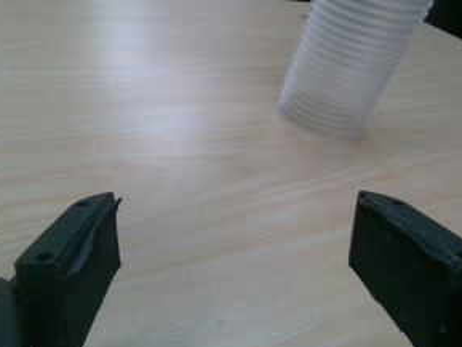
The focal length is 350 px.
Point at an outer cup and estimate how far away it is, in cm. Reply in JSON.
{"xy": [357, 31], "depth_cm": 20.7}
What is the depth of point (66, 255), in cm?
6.8
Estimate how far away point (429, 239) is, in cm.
7.3
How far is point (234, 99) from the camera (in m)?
0.271
